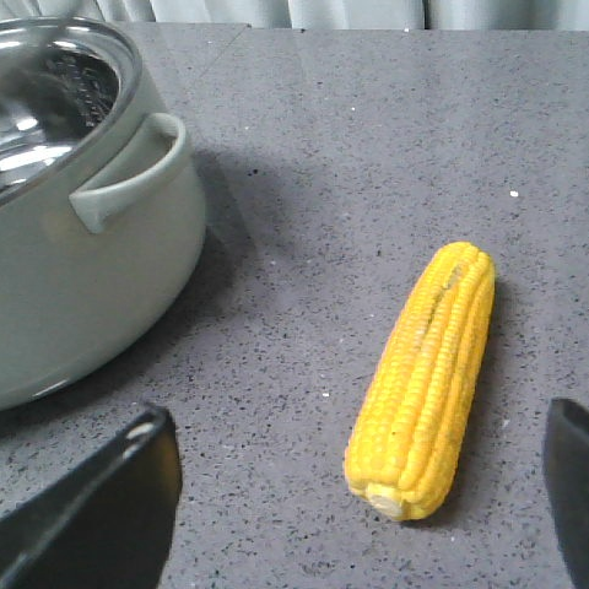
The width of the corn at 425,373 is 4.8 centimetres.
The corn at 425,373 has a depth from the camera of 27.5 centimetres.
